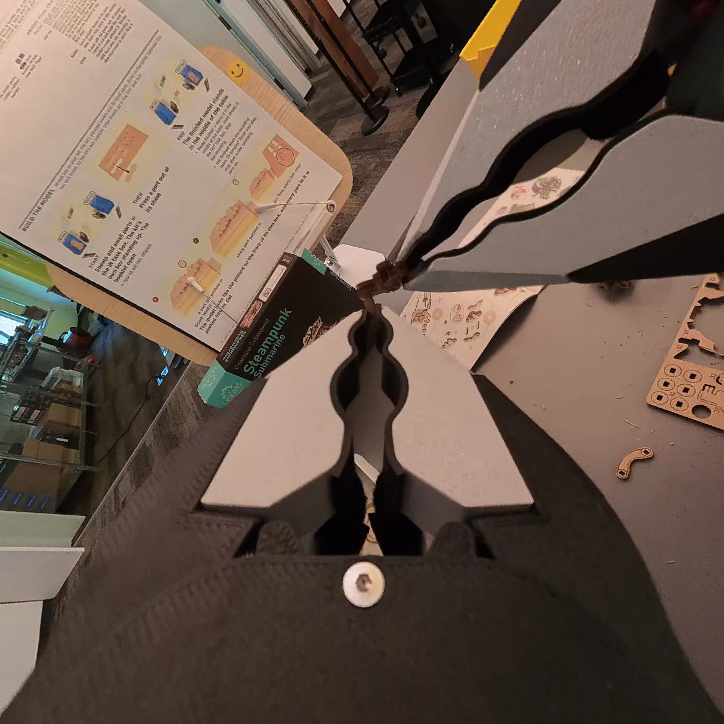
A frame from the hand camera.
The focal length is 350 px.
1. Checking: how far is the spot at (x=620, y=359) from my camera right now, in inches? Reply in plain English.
The range from the camera to the spot at (x=620, y=359) is 11.5 inches.
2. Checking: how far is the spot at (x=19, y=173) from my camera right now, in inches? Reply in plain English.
The range from the camera to the spot at (x=19, y=173) is 14.3 inches.
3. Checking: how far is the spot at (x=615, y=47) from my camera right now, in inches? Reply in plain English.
The range from the camera to the spot at (x=615, y=47) is 2.9 inches.
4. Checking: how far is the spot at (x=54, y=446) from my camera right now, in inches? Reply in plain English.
The range from the camera to the spot at (x=54, y=446) is 122.6 inches.
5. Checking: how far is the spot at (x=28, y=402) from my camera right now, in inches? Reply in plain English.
The range from the camera to the spot at (x=28, y=402) is 140.9 inches.
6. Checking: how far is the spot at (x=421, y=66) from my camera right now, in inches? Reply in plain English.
The range from the camera to the spot at (x=421, y=66) is 80.4 inches.
